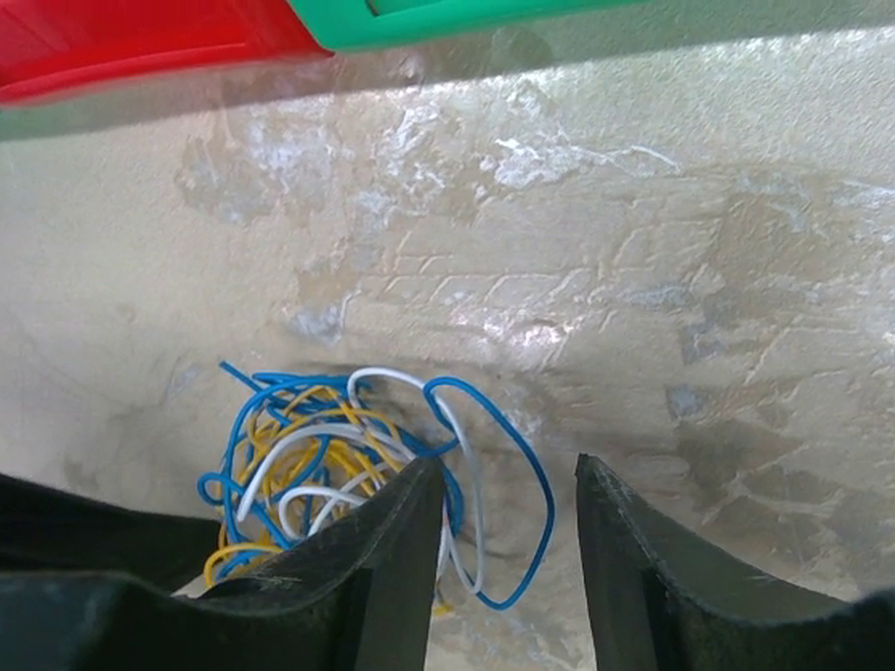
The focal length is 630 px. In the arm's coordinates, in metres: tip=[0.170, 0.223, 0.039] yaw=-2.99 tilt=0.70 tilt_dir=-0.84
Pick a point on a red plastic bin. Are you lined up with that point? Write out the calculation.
Red plastic bin: pixel (48, 47)
Going straight down, the gripper lands at: (550, 433)
Gap right in the picture ≈ -0.113 m
Gap up in the picture ≈ 0.096 m
Picture right, in the arm's axes = (cos(yaw), sin(yaw)) = (cos(-2.99), sin(-2.99)) = (-0.989, -0.151)
Picture up, in the arm's axes = (-sin(yaw), cos(yaw)) = (0.151, -0.989)
Move = gap right × picture right + gap up × picture up = -0.113 × (-0.989, -0.151) + 0.096 × (0.151, -0.989) = (0.126, -0.078) m
Goal = tip + move = (0.170, 0.223) + (0.126, -0.078) = (0.296, 0.145) m
Distance to move = √(0.126² + (-0.078)²) = 0.148 m
Lined up (within 0.02 m)? 0.148 ≥ 0.02, so no
